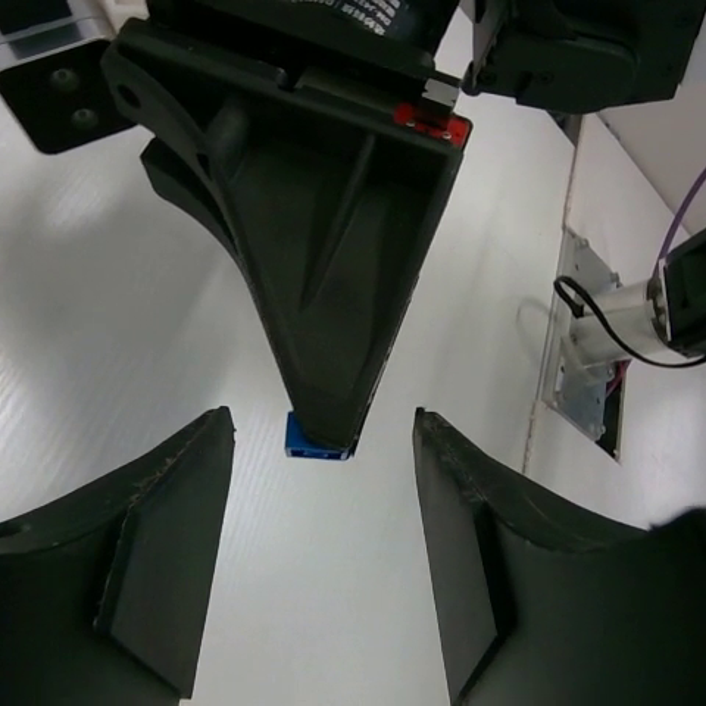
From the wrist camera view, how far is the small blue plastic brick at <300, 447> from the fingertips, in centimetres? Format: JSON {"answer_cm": 1.1}
